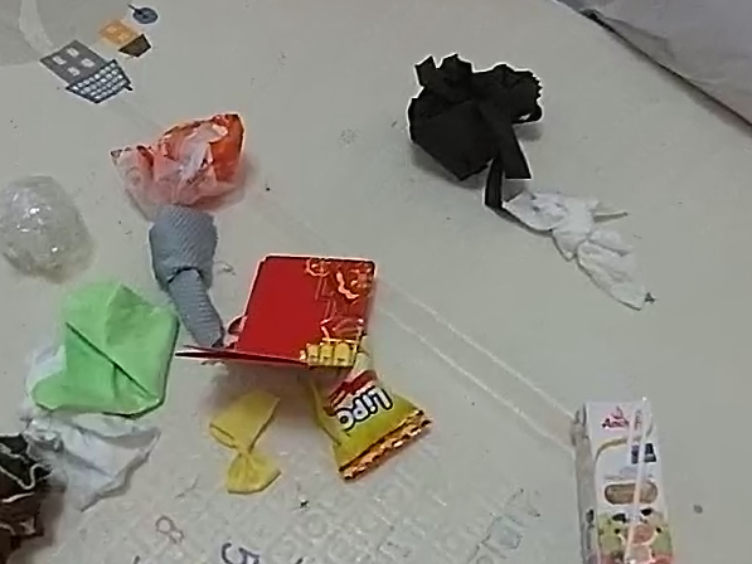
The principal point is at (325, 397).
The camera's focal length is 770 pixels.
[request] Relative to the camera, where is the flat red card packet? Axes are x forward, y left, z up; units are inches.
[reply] (21.1, 0.8, 1.7)
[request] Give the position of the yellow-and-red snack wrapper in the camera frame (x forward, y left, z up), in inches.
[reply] (19.6, -0.8, -1.4)
